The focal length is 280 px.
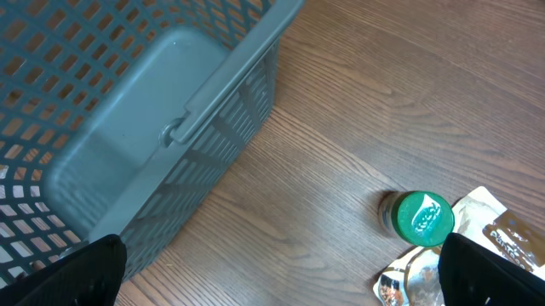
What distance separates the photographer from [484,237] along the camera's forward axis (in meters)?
0.364

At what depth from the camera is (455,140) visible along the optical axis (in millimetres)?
417

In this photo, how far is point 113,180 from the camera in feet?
1.373

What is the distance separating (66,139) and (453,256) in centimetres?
49.2

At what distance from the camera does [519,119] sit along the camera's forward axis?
16.31 inches

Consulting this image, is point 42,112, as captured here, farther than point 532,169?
No

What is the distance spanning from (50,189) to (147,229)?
25.5 cm

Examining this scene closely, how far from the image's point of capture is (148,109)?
43.6 cm

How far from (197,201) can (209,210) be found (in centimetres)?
5.8

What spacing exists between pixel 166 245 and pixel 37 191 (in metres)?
0.199

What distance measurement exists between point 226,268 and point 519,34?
590 millimetres

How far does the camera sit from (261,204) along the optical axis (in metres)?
0.428

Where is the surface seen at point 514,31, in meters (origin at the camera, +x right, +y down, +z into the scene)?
(0.386, -0.195, 0.438)

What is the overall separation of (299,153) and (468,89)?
0.284 m

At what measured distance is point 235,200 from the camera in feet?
1.422

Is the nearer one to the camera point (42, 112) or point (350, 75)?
point (42, 112)

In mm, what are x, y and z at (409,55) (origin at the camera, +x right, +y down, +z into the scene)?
(221, -160, 447)

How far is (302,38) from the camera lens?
46.8cm

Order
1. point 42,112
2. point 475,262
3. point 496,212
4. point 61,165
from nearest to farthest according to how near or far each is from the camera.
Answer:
point 475,262, point 42,112, point 496,212, point 61,165

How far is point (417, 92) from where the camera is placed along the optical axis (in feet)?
1.427

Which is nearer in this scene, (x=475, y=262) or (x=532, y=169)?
(x=475, y=262)

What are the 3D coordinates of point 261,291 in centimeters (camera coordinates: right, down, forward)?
(-1.8, 20.3, 40.7)

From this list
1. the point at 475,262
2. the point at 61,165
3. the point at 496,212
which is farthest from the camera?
the point at 61,165
